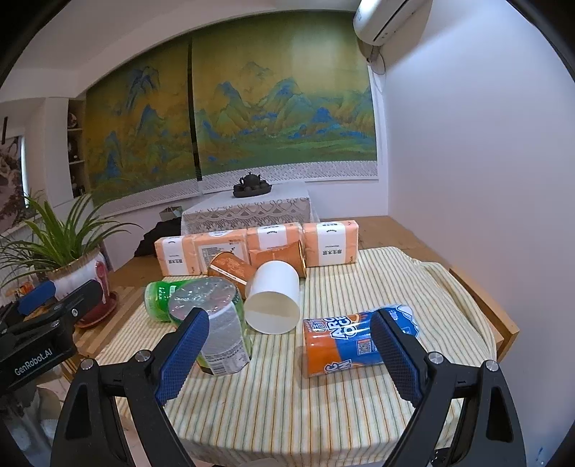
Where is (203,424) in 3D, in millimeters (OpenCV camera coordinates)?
(-88, 181, 163)

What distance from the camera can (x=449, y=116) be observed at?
728mm

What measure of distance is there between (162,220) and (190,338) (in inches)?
76.04

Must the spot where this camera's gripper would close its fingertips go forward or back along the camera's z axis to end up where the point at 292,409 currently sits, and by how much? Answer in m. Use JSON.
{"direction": "forward", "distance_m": 0.056}

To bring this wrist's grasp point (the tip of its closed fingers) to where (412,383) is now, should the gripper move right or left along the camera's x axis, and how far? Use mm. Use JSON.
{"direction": "right", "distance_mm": 43}

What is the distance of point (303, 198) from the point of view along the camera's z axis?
1.07 meters

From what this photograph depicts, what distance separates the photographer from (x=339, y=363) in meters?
0.20

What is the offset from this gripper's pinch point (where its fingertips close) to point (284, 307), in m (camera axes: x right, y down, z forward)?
(-0.007, 0.037, 0.145)

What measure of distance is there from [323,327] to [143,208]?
86.09 inches

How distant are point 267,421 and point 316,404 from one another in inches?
2.11

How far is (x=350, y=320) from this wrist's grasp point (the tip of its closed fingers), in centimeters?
11.5

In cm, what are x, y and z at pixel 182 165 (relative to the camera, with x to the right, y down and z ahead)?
(-91.1, -72.1, 164.3)

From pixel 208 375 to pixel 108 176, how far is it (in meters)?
2.45

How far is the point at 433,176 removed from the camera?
1015 millimetres

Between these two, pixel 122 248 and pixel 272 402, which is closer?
pixel 272 402

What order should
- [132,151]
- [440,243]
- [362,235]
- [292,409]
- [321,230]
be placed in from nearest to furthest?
[292,409]
[321,230]
[440,243]
[362,235]
[132,151]

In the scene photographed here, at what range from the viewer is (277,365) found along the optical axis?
0.24m

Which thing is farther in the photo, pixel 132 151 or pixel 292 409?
pixel 132 151

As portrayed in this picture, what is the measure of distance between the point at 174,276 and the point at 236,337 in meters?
0.33

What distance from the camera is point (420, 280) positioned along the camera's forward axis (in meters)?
0.36

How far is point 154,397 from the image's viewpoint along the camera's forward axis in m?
0.05

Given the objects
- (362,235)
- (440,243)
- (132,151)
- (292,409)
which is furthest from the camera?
(132,151)

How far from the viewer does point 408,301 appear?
1.038 feet

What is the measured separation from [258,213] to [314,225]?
28.14 inches

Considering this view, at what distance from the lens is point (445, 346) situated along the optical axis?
8.53 inches

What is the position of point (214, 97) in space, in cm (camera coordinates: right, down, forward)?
(-61.0, -124.2, 142.9)

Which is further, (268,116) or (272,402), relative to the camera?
(268,116)
